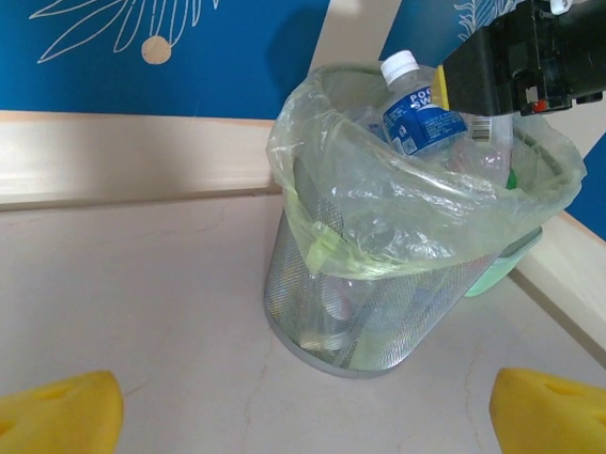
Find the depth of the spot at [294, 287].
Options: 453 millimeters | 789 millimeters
453 millimeters
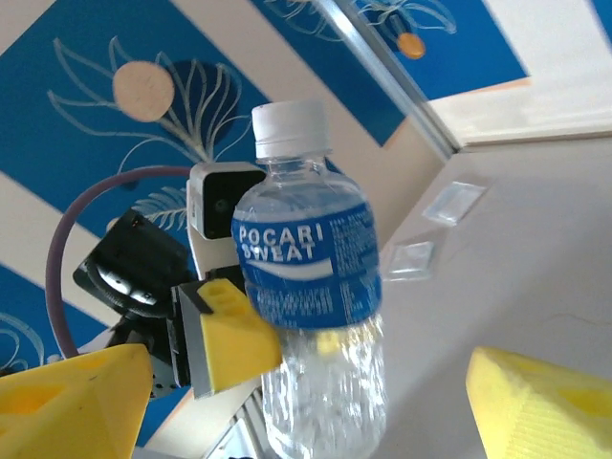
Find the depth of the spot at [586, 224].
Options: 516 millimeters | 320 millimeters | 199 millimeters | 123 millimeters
516 millimeters
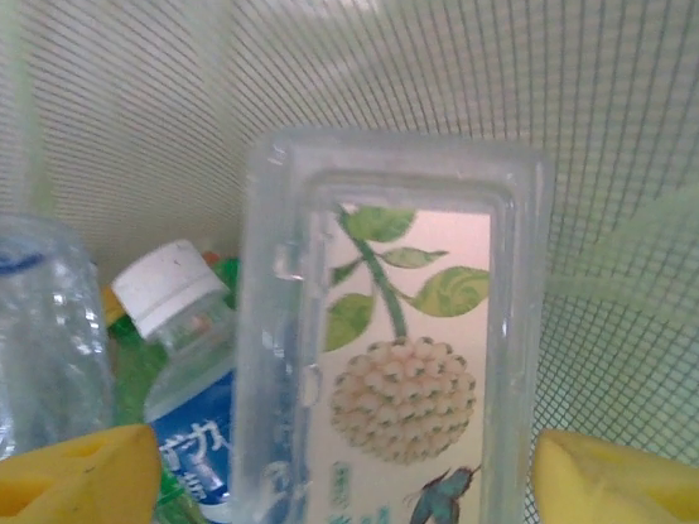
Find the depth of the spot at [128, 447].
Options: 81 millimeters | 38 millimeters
81 millimeters
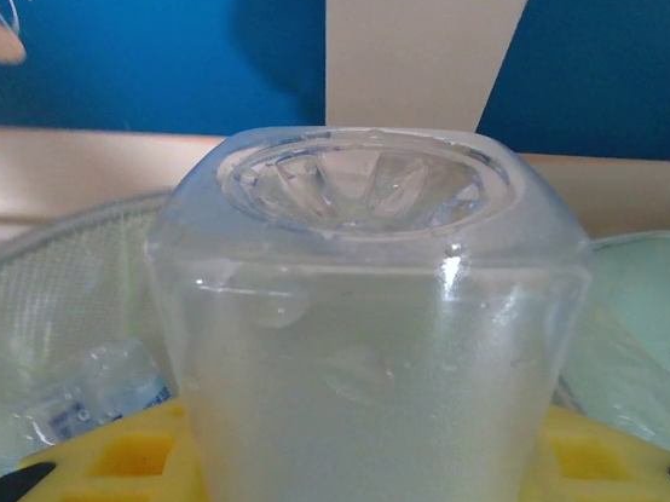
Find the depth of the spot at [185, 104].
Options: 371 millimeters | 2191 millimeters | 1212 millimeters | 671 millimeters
371 millimeters
